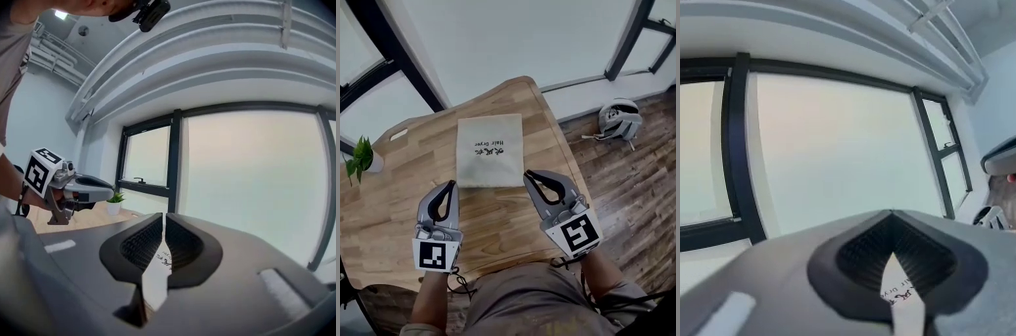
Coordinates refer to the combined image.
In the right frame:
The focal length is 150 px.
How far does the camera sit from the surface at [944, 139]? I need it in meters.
1.703 meters, roughly.

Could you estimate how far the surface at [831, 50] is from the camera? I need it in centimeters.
74.1 centimeters.

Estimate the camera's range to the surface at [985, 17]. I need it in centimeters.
Depth: 105.7 centimeters.

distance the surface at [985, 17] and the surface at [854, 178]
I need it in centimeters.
Straight line: 378.6 centimeters.

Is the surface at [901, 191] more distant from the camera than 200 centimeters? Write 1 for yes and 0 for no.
0

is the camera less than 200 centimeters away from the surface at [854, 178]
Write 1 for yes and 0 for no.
1

